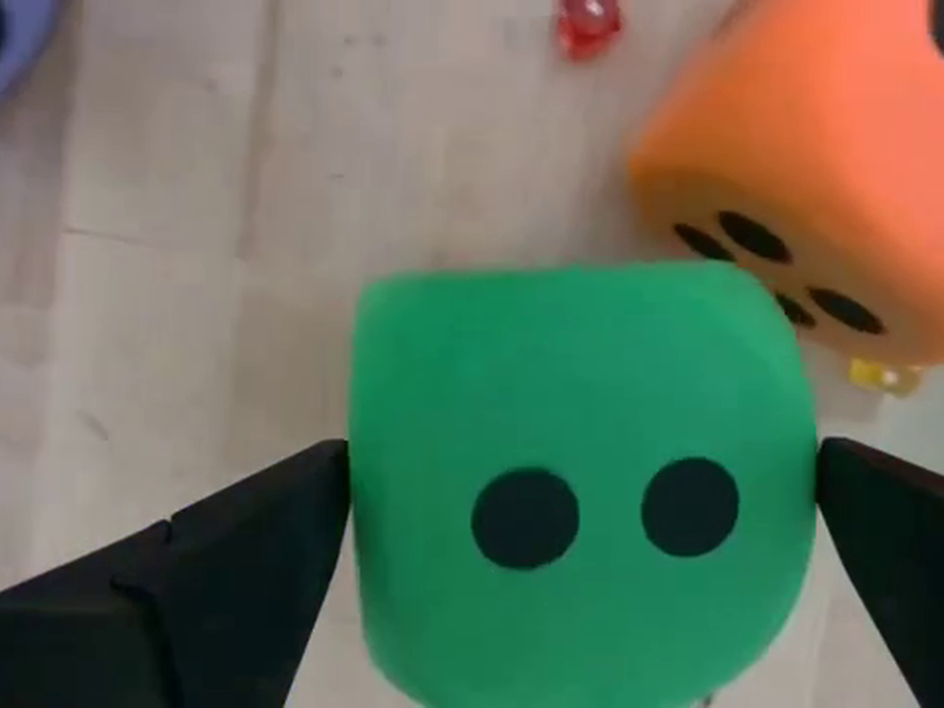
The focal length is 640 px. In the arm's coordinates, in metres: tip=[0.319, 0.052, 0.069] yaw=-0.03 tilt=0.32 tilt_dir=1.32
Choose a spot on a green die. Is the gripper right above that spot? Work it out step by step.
Green die: pixel (575, 500)
Spot straight below the gripper: (582, 469)
Offset right in the picture: about -0.004 m
Offset up in the picture: about -0.001 m
Picture right, in the arm's axes = (cos(yaw), sin(yaw)) = (cos(-0.03), sin(-0.03)) = (1.000, -0.030)
Picture up, in the arm's axes = (-sin(yaw), cos(yaw)) = (0.030, 1.000)
Move = offset right * picture right + offset up * picture up = -0.004 * (1.000, -0.030) + (-0.001) * (0.030, 1.000) = (-0.004, -0.001) m
Target = tip + move = (0.319, 0.052) + (-0.004, -0.001) = (0.315, 0.051) m
Length of the move = sqrt((-0.004)^2 + (-0.001)^2) = 0.004 m
Lined up (within 0.02 m)? 0.004 < 0.02, so yes
